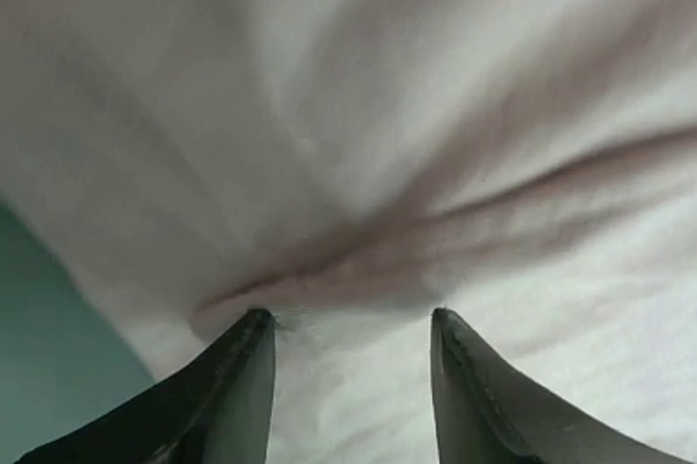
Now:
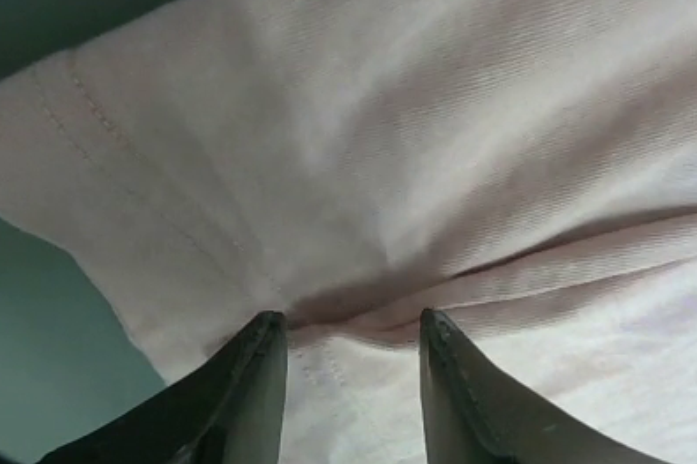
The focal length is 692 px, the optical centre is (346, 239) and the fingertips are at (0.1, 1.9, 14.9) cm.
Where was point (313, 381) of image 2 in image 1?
[294, 342]
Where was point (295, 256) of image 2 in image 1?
[269, 197]
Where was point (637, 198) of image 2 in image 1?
[648, 117]
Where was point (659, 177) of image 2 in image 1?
[673, 92]
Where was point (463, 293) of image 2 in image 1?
[455, 236]
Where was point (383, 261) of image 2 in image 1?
[367, 201]
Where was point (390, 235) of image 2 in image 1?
[373, 169]
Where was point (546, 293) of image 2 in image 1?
[544, 231]
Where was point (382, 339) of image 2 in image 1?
[368, 291]
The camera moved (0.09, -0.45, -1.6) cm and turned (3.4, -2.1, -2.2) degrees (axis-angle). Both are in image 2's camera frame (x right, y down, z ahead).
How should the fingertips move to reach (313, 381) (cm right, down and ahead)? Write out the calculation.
Match in image 1: (294, 342)
Lens distortion: small
Without the rotation = (294, 342) rotated by (-3.4, 2.1, 2.2) degrees = (314, 383)
Shift in y = 383 - 381 = 2 px, too small to triangulate
Estimated depth ≈ 16.5 cm
Right of the camera = (x - centre x) · depth / focal length = (313 - 346) · 16.5 / 692 = -0.8 cm
Down from the camera = (y - centre y) · depth / focal length = (381 - 239) · 16.5 / 692 = 3.4 cm
Offset = (right, down, depth) - fingertips = (-0.8, 3.4, 16.5) - (0.1, 1.9, 14.9) = (-0.9, 1.5, 1.6) cm
Between the fingers? no
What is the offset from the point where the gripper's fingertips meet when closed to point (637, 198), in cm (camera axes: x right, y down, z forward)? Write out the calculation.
Match in image 1: (648, 117)
Lens distortion: small
Without the rotation = (648, 117) rotated by (-3.4, 2.1, 2.2) degrees = (680, 169)
Shift in x = 680 - 637 = 43 px
Pixels from centre = 680 - 346 = 334 px
Depth = (focal length · move right - pixels from centre · move ahead) / shift = (692 · 0.09 - 334 · (-1.6)) / 43 = (62.28 - (-534.4)) / 43 = 596.68 / 43 = 13.9 cm
Right of the camera = (x - centre x) · depth / focal length = (637 - 346) · 13.9 / 692 = 5.8 cm
Down from the camera = (y - centre y) · depth / focal length = (198 - 239) · 13.9 / 692 = -0.8 cm
Offset = (right, down, depth) - fingertips = (5.8, -0.8, 13.9) - (0.1, 1.9, 14.9) = (5.7, -2.7, -1.0) cm
Between the fingers? no
